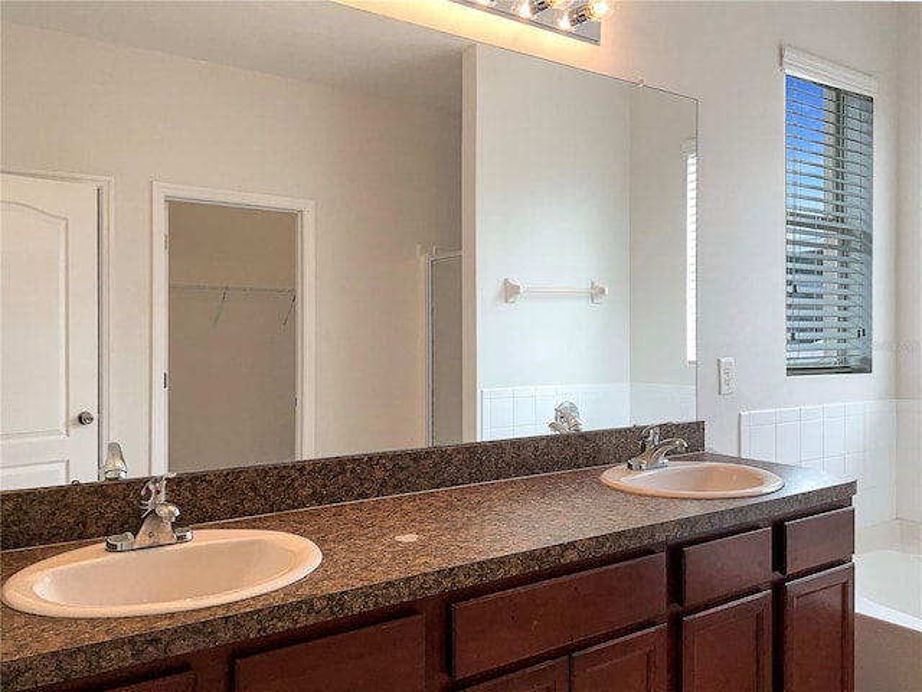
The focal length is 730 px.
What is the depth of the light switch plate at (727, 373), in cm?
258.0
